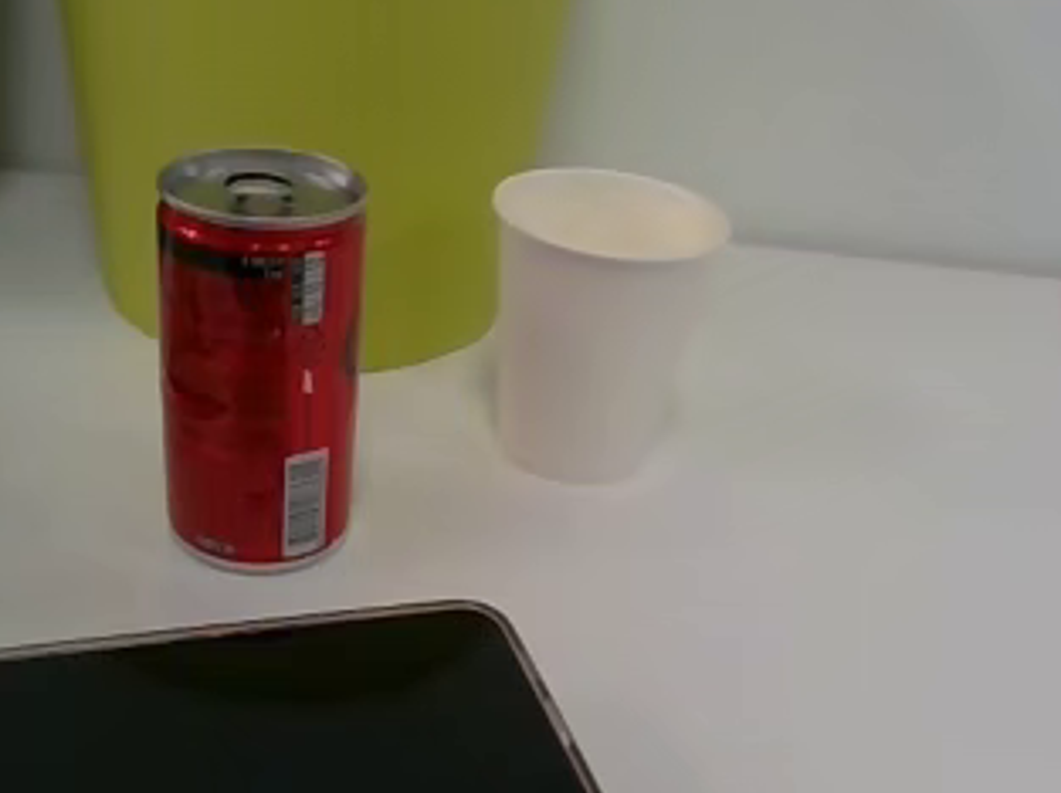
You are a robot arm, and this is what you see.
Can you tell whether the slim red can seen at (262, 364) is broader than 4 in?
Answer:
no
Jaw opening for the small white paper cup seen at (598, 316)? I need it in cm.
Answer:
Approximately 6.3 cm.
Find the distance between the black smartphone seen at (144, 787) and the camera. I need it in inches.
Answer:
It's about 10.0 in away.
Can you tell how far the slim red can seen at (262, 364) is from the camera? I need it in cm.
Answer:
That's 33.1 cm.
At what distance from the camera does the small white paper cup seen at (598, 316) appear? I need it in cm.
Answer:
Close to 38.6 cm.
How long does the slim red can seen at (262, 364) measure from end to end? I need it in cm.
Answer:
close to 11.1 cm
